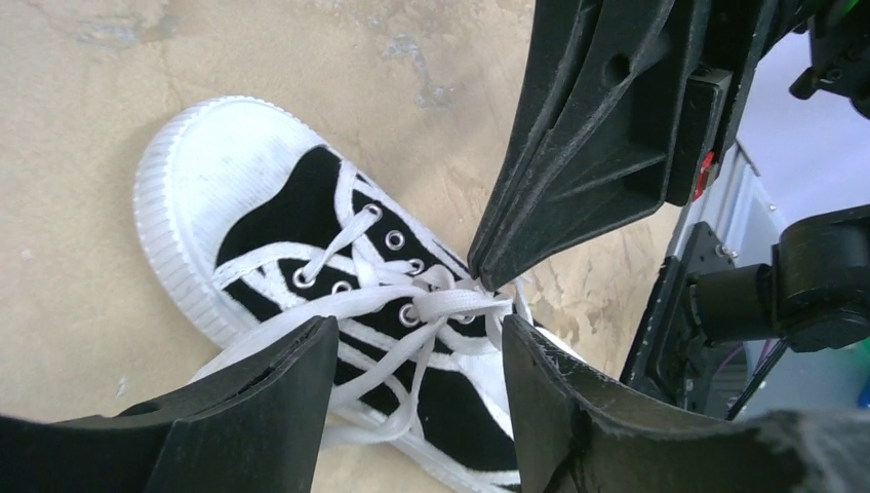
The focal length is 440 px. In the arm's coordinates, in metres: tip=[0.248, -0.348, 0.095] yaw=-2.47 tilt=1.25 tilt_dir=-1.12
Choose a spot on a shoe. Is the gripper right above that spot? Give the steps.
Shoe: pixel (282, 243)
Where the gripper would land: (382, 336)
Offset right in the image ~ -0.039 m
Offset up in the image ~ 0.035 m
Image right, in the arm's axes = (cos(yaw), sin(yaw)) = (cos(-2.47), sin(-2.47)) = (-0.783, -0.622)
Image up, in the arm's axes = (-sin(yaw), cos(yaw)) = (0.622, -0.783)
Move = offset right * image right + offset up * image up = -0.039 * (-0.783, -0.622) + 0.035 * (0.622, -0.783) = (0.052, -0.003) m
Target = tip + move = (0.248, -0.348) + (0.052, -0.003) = (0.300, -0.351) m
Length of the move = sqrt(0.052**2 + (-0.003)**2) = 0.052 m
Lined up (within 0.02 m)? 0.052 >= 0.02, so no
